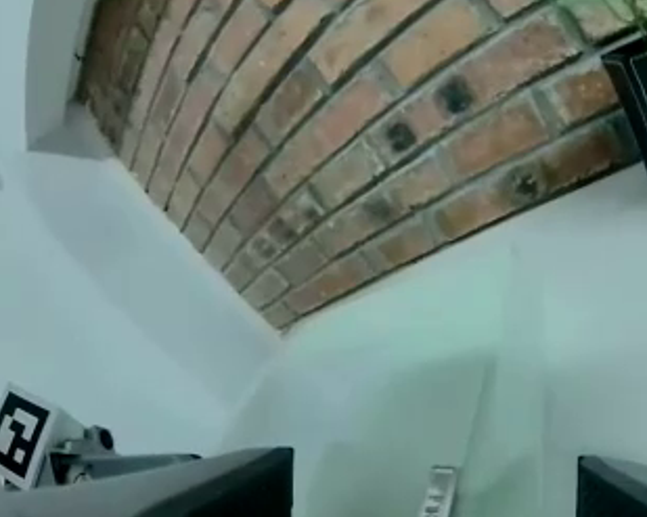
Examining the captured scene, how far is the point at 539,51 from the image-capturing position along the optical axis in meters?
0.218

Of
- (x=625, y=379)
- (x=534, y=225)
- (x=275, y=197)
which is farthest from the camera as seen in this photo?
(x=275, y=197)

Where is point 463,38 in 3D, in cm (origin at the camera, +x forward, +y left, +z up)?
(25.2, -11.6, 21.4)

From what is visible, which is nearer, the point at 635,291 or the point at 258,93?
the point at 635,291

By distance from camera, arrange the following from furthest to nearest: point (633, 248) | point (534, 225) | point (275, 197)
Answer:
point (275, 197), point (534, 225), point (633, 248)

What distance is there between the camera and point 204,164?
536mm

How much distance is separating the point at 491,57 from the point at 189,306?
0.647m

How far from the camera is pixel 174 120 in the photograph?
1.699ft

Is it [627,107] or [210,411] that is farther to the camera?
[210,411]

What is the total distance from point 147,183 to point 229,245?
0.758 ft

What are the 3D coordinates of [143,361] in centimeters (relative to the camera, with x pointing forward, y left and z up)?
(57.4, 34.4, -17.8)

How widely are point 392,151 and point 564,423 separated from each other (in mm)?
323

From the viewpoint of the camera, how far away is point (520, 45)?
0.226 metres

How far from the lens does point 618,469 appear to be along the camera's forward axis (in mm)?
39

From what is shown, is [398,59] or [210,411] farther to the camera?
[210,411]

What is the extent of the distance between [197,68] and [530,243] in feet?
1.610

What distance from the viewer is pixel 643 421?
0.075 m

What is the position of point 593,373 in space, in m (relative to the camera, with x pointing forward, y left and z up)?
(0.113, -0.133, -0.057)

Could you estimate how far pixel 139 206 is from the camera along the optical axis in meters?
0.667

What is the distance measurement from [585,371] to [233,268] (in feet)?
2.053

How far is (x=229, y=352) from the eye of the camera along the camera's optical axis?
658mm

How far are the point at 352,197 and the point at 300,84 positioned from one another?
0.152 m

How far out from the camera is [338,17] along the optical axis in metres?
0.307
